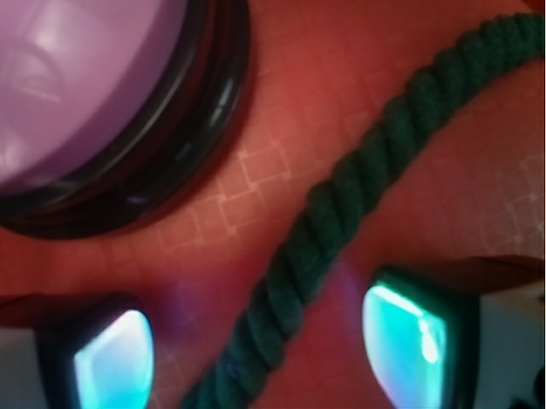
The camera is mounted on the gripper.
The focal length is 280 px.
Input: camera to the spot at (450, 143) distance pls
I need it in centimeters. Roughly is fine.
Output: about 7 cm
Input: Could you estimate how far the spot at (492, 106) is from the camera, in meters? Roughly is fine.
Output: about 0.06 m
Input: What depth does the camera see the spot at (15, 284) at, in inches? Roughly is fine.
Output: about 3 in
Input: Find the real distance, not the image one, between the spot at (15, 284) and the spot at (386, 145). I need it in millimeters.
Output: about 101 mm
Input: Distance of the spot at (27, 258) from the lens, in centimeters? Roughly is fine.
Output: about 7 cm
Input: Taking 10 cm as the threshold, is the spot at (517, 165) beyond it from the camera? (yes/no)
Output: no
